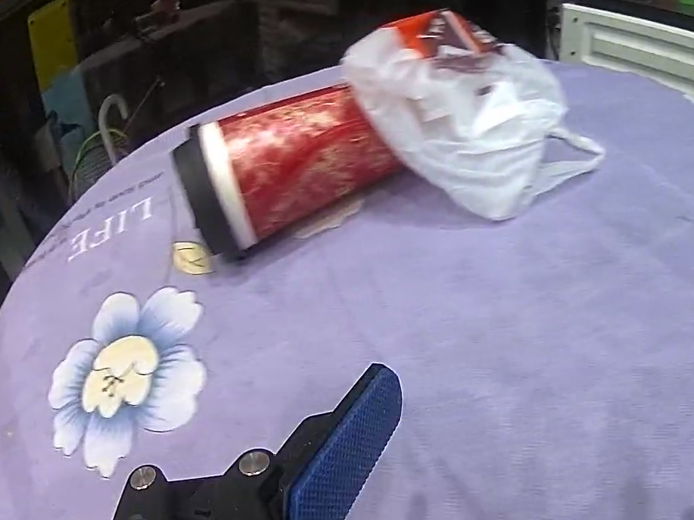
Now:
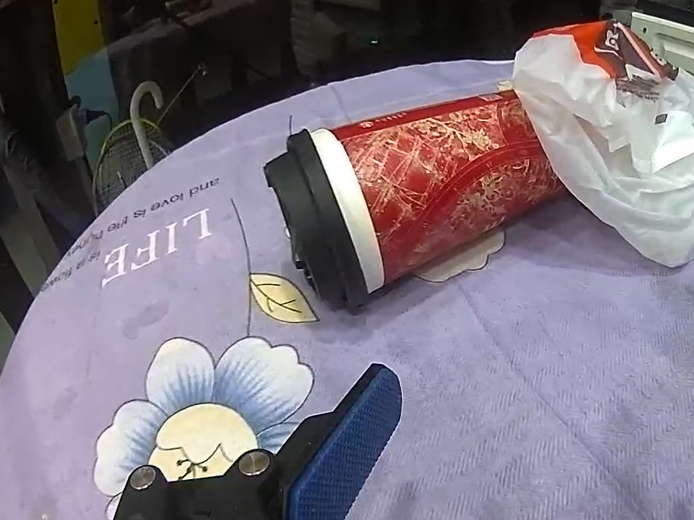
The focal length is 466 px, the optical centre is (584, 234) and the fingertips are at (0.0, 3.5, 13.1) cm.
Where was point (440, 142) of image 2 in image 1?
[290, 123]
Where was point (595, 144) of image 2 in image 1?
[416, 115]
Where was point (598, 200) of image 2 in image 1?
[420, 162]
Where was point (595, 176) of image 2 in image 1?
[412, 141]
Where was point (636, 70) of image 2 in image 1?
[451, 49]
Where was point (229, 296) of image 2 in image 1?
[156, 259]
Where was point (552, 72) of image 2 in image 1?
[368, 58]
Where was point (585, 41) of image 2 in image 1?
[411, 29]
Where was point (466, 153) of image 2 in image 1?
[310, 130]
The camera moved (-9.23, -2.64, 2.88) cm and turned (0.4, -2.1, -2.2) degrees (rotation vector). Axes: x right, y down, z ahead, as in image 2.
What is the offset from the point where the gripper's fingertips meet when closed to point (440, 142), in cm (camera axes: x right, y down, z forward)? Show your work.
In image 1: (290, 123)
Lens distortion: too large to triangulate
Depth: about 20.1 cm
Right of the camera: about -6.5 cm
Down from the camera: about -4.2 cm
From the fingertips = (right, down, depth) - fingertips = (-6.5, -4.2, 20.1) - (0.0, 3.5, 13.1) = (-6.5, -7.7, 7.0) cm
If I closed now, would that point be between the fingertips? no
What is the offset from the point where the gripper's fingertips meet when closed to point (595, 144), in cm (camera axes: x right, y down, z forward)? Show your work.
In image 1: (416, 115)
Lens distortion: too large to triangulate
Depth: about 22.4 cm
Right of the camera = (x - centre x) * depth / focal length = (595 - 584) * 22.4 / 466 = 0.5 cm
Down from the camera = (y - centre y) * depth / focal length = (144 - 234) * 22.4 / 466 = -4.3 cm
From the fingertips = (right, down, depth) - fingertips = (0.5, -4.3, 22.4) - (0.0, 3.5, 13.1) = (0.5, -7.8, 9.3) cm
If I closed now, would that point be between the fingertips? no
